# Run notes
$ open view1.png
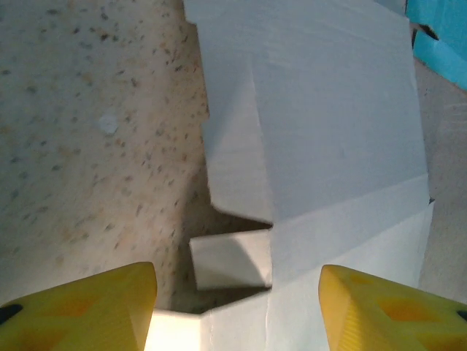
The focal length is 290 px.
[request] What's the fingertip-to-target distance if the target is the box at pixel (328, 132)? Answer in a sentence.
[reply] Distance is 9.6 centimeters.
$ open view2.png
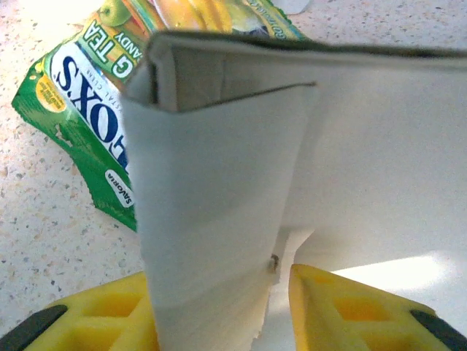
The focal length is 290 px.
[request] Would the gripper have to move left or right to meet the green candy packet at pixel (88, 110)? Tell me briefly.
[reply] left
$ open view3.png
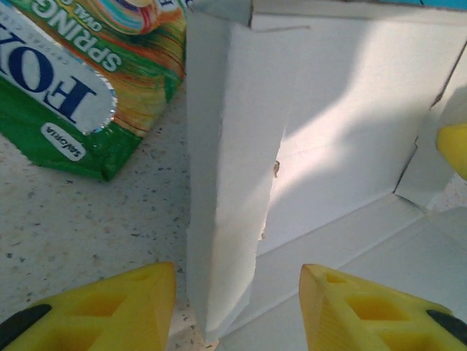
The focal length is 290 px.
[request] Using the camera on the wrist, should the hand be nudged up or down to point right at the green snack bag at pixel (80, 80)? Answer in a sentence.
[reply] That's a move up.
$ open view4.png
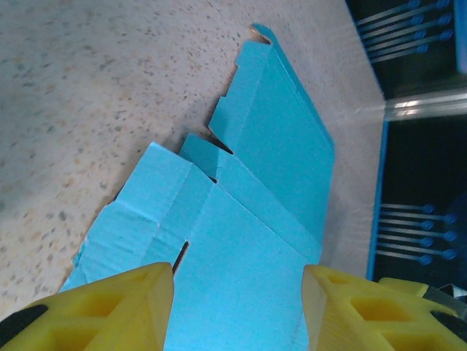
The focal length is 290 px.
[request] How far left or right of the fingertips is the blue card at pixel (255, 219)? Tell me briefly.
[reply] About 1.5 centimeters right, I think.
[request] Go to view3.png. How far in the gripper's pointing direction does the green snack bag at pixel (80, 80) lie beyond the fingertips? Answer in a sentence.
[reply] I'd say 7.7 centimeters.
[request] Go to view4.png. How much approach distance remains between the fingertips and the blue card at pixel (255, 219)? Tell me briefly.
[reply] Approx. 13.1 centimeters.
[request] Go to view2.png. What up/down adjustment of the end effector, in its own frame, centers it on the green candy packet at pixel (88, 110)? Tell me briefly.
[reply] 3.4 centimeters up.
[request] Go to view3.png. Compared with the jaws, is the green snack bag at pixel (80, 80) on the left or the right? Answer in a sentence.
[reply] That's left.
